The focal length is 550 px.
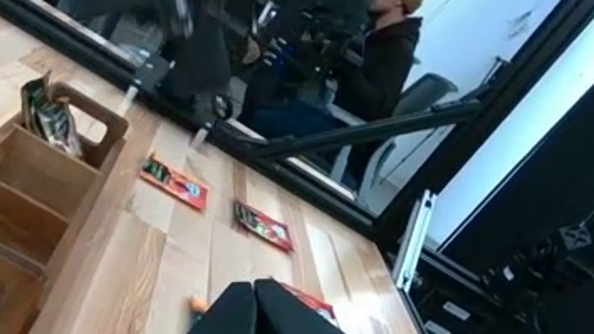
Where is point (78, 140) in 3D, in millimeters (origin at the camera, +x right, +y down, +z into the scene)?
(-172, -22, 410)

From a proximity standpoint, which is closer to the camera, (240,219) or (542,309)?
(240,219)

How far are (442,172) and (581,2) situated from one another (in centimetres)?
25.6

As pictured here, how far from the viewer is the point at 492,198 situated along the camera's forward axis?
3082 millimetres

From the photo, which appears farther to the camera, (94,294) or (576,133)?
(576,133)

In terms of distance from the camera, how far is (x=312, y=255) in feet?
2.088

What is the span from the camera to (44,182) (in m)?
0.358

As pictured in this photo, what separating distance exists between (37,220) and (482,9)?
3905 mm

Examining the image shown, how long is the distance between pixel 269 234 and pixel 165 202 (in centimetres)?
14.0

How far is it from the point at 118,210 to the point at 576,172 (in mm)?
2660

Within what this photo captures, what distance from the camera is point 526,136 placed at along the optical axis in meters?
3.414

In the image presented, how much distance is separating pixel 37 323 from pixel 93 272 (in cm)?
7.1

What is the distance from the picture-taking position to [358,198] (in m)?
0.887

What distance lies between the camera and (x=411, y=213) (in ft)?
2.649

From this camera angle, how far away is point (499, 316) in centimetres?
91.2

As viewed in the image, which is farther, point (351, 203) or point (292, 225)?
point (351, 203)

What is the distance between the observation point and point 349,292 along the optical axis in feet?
2.010

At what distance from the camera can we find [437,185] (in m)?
0.812

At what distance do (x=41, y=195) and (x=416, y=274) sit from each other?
1.929 ft

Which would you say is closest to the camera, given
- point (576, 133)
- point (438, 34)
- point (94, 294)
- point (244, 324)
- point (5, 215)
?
point (244, 324)

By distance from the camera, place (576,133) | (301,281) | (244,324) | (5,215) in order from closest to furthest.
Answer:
(244,324)
(5,215)
(301,281)
(576,133)

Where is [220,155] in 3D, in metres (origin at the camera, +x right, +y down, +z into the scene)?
(-0.105, -0.015, 0.736)

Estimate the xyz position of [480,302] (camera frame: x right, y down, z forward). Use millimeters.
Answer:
(283, 215, 890)
